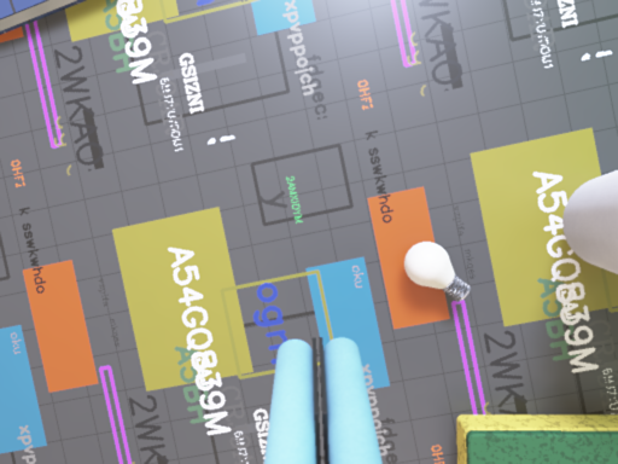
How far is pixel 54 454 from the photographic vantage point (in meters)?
0.261

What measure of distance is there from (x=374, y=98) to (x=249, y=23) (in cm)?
9.0

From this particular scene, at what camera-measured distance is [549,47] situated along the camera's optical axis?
0.763ft

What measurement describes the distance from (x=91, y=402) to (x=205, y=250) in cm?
12.5

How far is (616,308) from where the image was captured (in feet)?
0.770

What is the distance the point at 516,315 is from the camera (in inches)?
9.39

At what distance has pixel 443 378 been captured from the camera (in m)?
0.243

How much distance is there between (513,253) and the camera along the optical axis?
23.8 cm

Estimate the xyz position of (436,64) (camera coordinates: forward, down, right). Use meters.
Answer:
(0.237, -0.100, 0.076)

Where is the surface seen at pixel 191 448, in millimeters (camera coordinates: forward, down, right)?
(255, 139, -75)

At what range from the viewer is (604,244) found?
7.63 inches

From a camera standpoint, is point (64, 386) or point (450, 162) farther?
point (64, 386)

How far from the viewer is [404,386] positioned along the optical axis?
0.244 metres

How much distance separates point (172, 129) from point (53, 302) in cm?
13.6

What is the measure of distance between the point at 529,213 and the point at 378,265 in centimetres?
9.4
